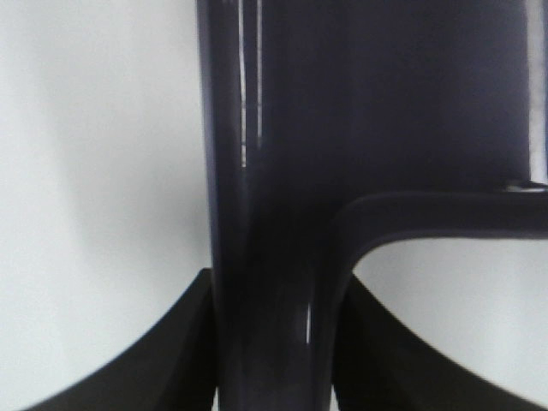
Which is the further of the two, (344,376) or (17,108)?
(17,108)

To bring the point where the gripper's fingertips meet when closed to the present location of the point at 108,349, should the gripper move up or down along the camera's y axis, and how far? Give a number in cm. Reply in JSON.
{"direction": "down", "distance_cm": 3.7}

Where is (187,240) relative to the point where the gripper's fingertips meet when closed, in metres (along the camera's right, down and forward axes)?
(-0.032, -0.011, 0.041)

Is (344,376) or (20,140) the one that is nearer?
(344,376)

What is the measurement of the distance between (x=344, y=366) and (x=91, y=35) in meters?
0.126

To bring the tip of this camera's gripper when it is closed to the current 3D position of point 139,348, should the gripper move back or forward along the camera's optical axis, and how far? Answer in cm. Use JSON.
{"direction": "back", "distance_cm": 4.3}

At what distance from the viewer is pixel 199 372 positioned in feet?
0.291

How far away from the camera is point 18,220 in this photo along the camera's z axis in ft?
0.533

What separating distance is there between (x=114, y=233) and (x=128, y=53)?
0.219ft

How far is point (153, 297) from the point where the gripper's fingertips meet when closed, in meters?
0.070

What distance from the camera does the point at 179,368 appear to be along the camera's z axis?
71mm

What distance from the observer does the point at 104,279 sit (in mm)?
169

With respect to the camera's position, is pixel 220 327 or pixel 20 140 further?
pixel 20 140

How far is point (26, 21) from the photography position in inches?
5.50

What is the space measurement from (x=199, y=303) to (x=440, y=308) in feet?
0.362

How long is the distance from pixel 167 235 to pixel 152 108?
0.048 metres

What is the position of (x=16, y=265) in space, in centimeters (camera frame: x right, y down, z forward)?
(-10.1, 3.1, 16.9)

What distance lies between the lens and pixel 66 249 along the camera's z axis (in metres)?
0.165

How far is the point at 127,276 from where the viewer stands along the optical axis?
0.553 ft

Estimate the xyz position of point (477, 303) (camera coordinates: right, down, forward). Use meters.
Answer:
(0.079, 0.045, 0.164)

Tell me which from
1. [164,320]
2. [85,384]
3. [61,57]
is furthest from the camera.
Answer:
[61,57]

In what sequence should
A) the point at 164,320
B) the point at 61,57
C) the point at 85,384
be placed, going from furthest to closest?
1. the point at 61,57
2. the point at 164,320
3. the point at 85,384

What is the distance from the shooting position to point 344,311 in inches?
3.83

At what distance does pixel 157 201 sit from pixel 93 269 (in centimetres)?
4.0

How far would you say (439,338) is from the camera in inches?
6.66

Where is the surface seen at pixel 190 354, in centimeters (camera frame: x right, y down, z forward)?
(-1.5, 3.1, 7.9)
